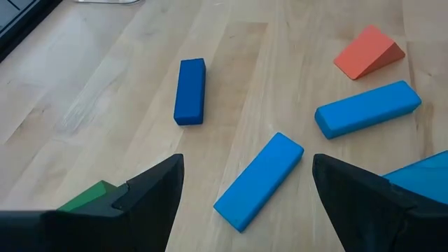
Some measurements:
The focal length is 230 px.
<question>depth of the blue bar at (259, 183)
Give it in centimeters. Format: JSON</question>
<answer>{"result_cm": 16.1}</answer>
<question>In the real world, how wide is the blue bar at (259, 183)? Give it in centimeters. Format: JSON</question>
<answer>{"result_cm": 2.6}</answer>
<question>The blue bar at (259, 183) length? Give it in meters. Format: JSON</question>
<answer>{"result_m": 0.075}</answer>
